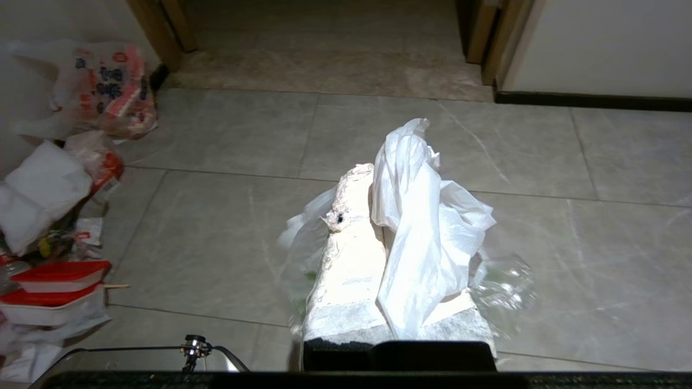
Along the viewing direction, how far away is the spot at pixel <154, 310>?
(A) 809 mm
(B) 1198 mm
(A) 809 mm
Give an estimate of the distance between the spot at pixel <254, 286> and the spot at pixel <154, 310>.
(A) 134 mm
(B) 76 mm
(C) 235 mm
(D) 44 mm
(C) 235 mm
Measure the spot at pixel <225, 254> to the spot at pixel <157, 120>, straight line.
(A) 2091 mm
(B) 582 mm
(C) 3961 mm
(D) 1103 mm
(B) 582 mm
